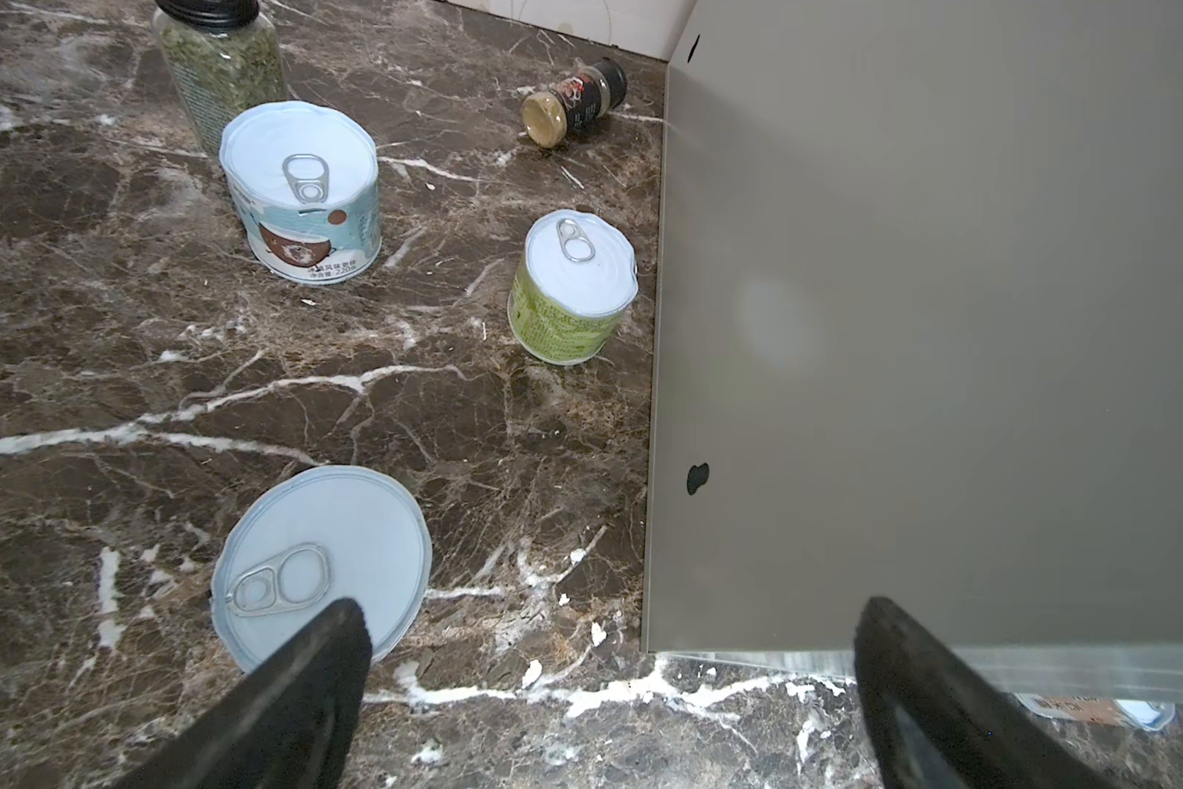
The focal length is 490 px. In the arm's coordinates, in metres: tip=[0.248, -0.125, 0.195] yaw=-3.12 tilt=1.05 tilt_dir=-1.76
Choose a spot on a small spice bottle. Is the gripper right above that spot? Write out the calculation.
Small spice bottle: pixel (217, 39)
Spot straight below the gripper: (473, 660)
Error right in the image ≈ -0.174 m
Error up in the image ≈ 0.253 m
Image right, in the arm's axes = (cos(yaw), sin(yaw)) = (cos(-3.12), sin(-3.12)) = (-1.000, -0.022)
Image up, in the arm's axes = (-sin(yaw), cos(yaw)) = (0.022, -1.000)
Move = error right × image right + error up × image up = -0.174 × (-1.000, -0.022) + 0.253 × (0.022, -1.000) = (0.180, -0.249) m
New position = tip + move = (0.248, -0.125) + (0.180, -0.249) = (0.428, -0.374) m
Distance to move = √(0.180² + (-0.249)²) = 0.307 m
Lined up (within 0.02 m)? 0.307 ≥ 0.02, so no
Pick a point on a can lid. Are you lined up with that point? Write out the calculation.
Can lid: pixel (329, 537)
Spot straight below the gripper: (473, 660)
Error right in the image ≈ -0.068 m
Error up in the image ≈ 0.038 m
Image right, in the arm's axes = (cos(yaw), sin(yaw)) = (cos(-3.12), sin(-3.12)) = (-1.000, -0.022)
Image up, in the arm's axes = (-sin(yaw), cos(yaw)) = (0.022, -1.000)
Move = error right × image right + error up × image up = -0.068 × (-1.000, -0.022) + 0.038 × (0.022, -1.000) = (0.069, -0.037) m
New position = tip + move = (0.248, -0.125) + (0.069, -0.037) = (0.317, -0.162) m
Distance to move = √(0.069² + (-0.037)²) = 0.078 m
Lined up (within 0.02 m)? 0.078 ≥ 0.02, so no
